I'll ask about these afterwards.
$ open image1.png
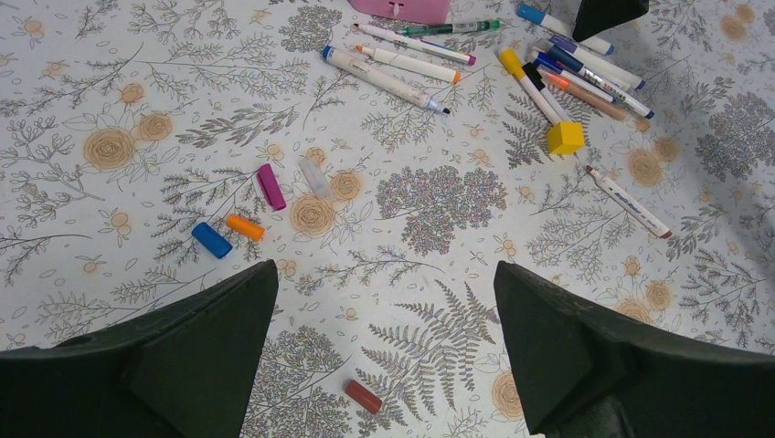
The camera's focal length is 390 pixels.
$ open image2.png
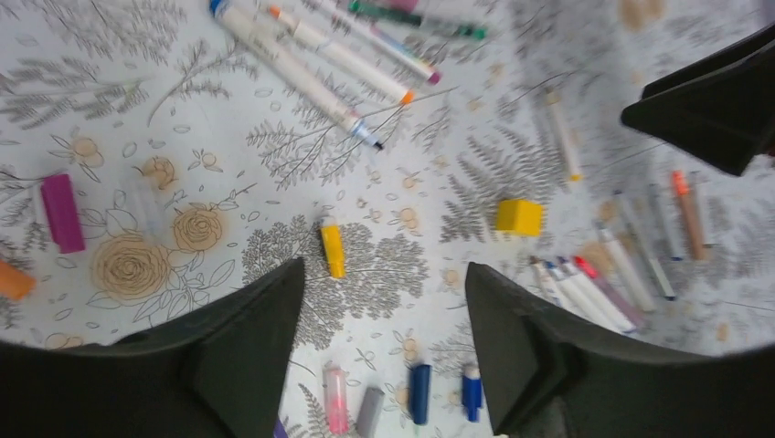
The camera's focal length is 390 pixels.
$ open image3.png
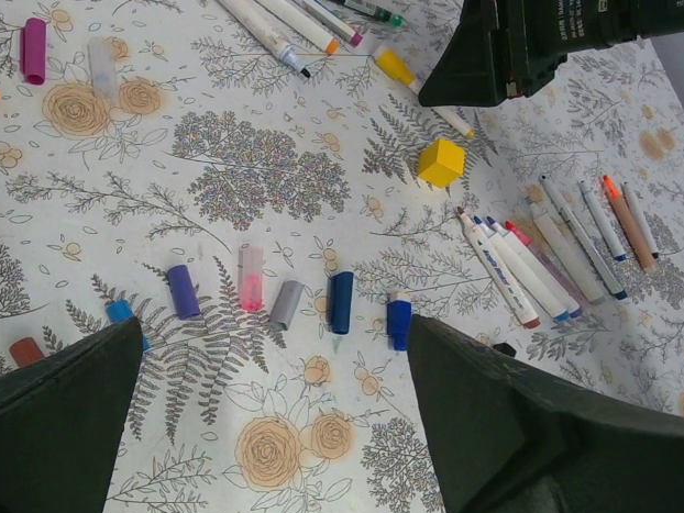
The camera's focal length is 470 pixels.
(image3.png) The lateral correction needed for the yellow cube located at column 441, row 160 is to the right.
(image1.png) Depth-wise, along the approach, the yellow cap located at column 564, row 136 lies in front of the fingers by 23.9 centimetres.
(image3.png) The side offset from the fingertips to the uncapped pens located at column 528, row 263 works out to 20.8 centimetres right.
